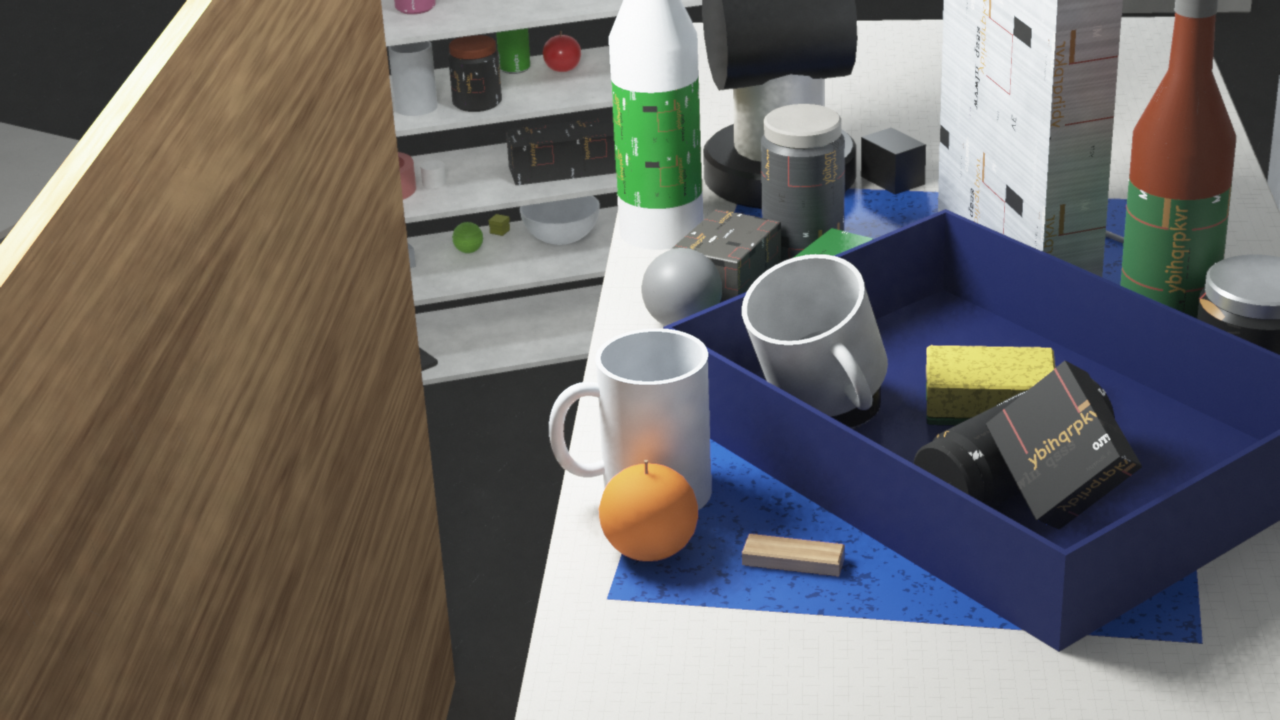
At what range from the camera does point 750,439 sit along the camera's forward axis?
5.049 ft

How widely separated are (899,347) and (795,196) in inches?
7.06

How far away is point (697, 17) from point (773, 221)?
3.329 metres

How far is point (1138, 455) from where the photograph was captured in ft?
5.024

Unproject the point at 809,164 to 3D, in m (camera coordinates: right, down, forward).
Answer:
(0.143, -0.165, 1.768)

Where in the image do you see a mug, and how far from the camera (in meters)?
(810, 311), 1.581 meters

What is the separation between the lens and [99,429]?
1.464 m

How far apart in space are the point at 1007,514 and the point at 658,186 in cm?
50.5

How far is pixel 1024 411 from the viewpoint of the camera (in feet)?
4.645

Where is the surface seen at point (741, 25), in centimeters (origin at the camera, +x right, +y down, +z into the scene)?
(8.9, -29.4, 184.6)

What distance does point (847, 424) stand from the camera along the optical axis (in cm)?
157.0

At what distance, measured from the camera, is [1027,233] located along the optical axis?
171.1cm

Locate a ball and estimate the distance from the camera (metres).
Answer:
[680, 285], 1.690 metres

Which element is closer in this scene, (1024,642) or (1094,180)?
(1024,642)

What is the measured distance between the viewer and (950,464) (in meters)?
1.437

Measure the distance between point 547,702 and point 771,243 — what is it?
0.591 metres

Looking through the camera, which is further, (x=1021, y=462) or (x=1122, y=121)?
(x=1122, y=121)

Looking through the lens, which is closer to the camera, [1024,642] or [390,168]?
[1024,642]

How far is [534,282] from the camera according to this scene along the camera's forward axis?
3.529 meters
